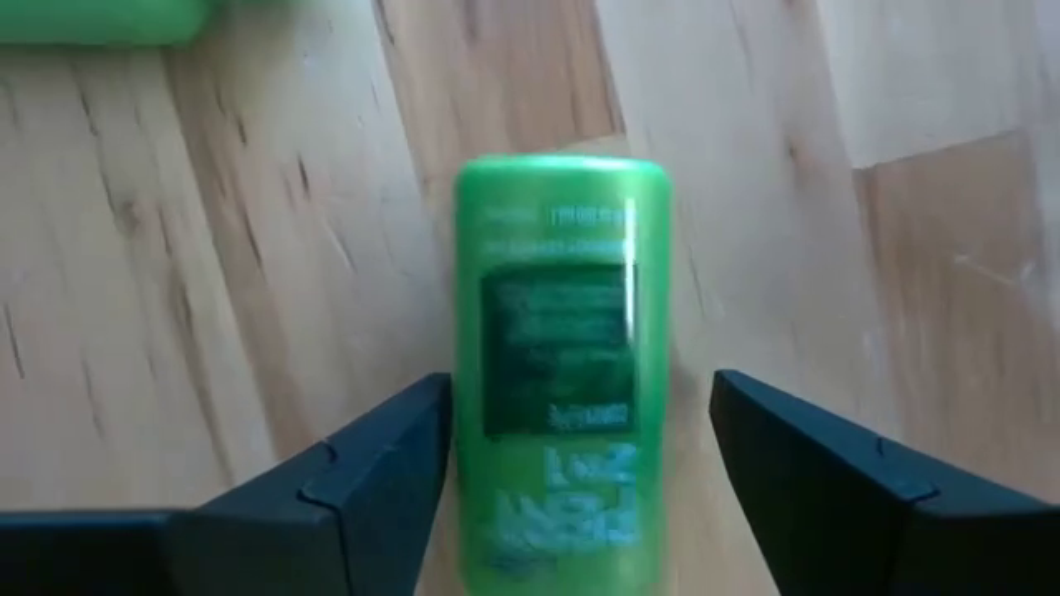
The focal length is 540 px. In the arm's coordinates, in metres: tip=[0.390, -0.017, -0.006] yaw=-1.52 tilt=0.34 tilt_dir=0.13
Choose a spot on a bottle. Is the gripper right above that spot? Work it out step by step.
Bottle: pixel (560, 365)
Where the gripper would land: (593, 387)
Gap right in the picture: about -0.007 m
Gap up in the picture: about 0.007 m
Picture right, in the arm's axes = (cos(yaw), sin(yaw)) = (cos(-1.52), sin(-1.52)) = (0.051, -0.999)
Picture up, in the arm's axes = (-sin(yaw), cos(yaw)) = (0.999, 0.051)
Move = gap right * picture right + gap up * picture up = -0.007 * (0.051, -0.999) + 0.007 * (0.999, 0.051) = (0.007, 0.007) m
New position = tip + move = (0.390, -0.017) + (0.007, 0.007) = (0.397, -0.010) m
Distance to move = sqrt(0.007^2 + 0.007^2) = 0.010 m
Lined up (within 0.02 m)? 0.010 < 0.02, so yes
